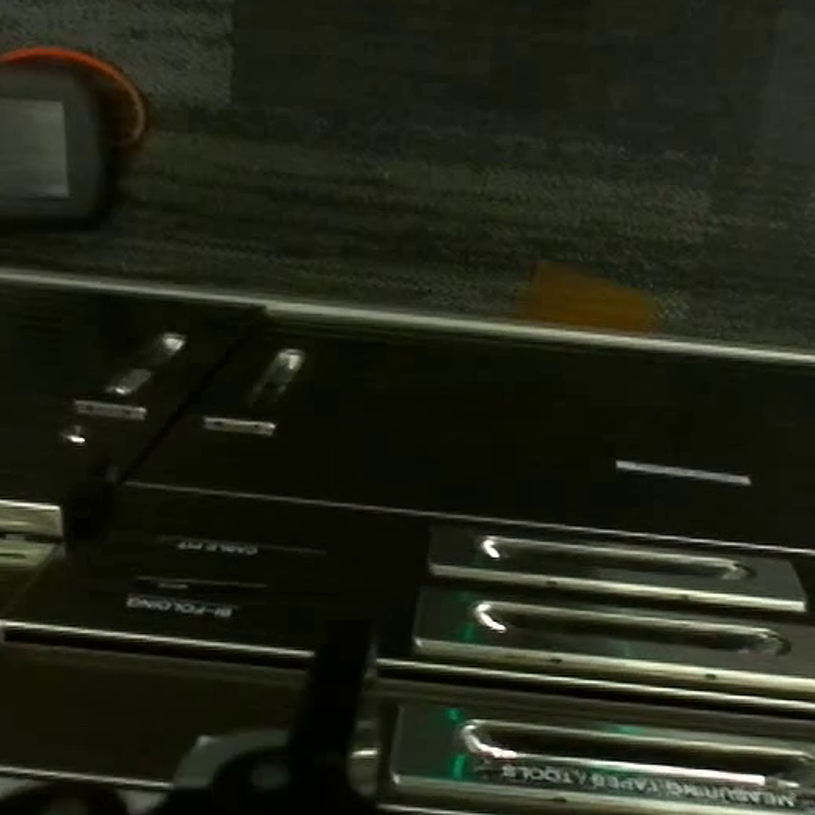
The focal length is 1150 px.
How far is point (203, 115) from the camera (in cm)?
116.8
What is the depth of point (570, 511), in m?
0.69
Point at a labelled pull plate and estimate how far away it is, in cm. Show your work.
Position in the image: (497, 559)
Edges: (429, 551), (801, 588)
Size in pixels = √((801 − 429)² + (588 − 551)²) = 374 px
Actual size ≈ 19.7 cm
Distance from the camera = focal length × actual size / size in pixels = 1150 × 19.7 / 374 = 60.6 cm
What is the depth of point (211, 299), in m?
1.09
